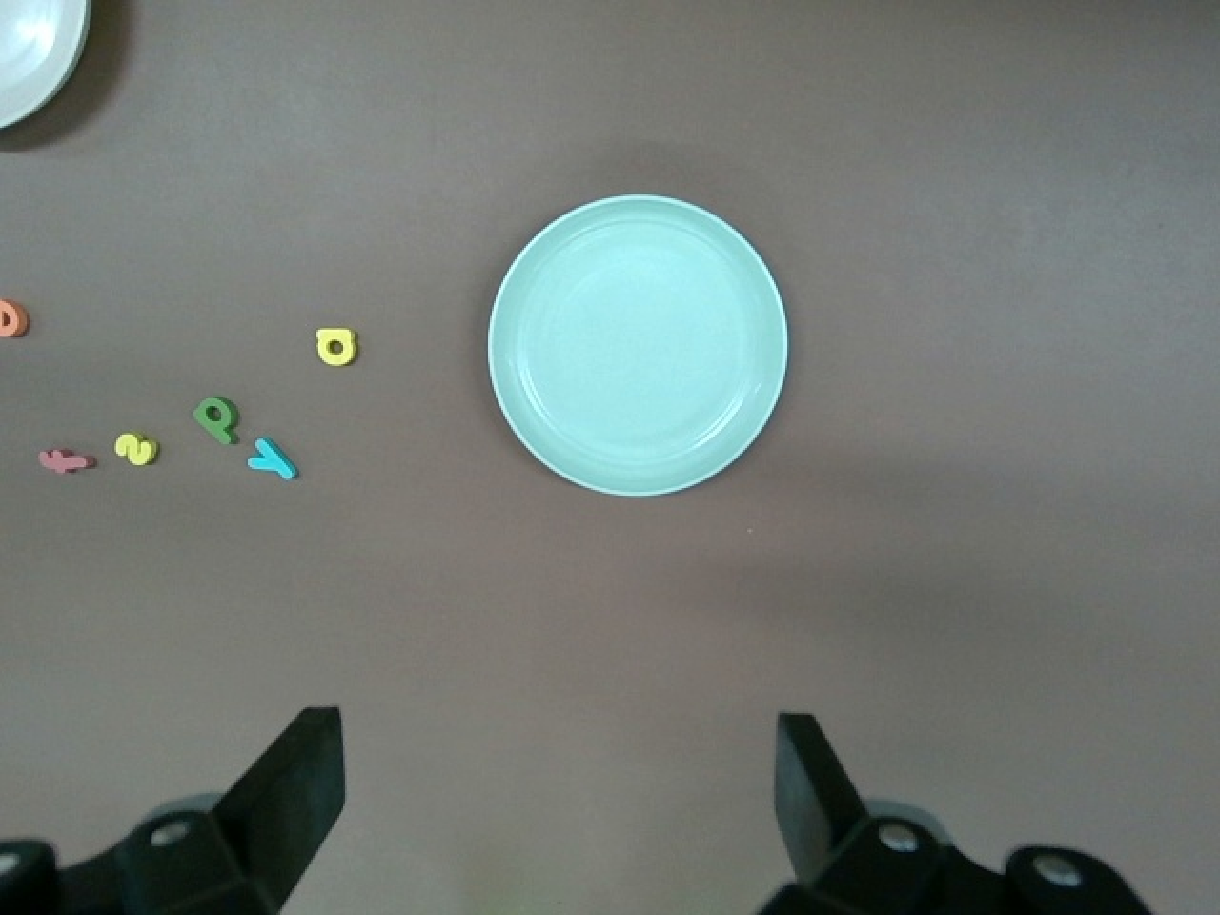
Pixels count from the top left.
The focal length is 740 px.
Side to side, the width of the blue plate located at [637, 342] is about 20 centimetres.
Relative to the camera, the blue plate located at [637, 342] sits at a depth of 51 centimetres.
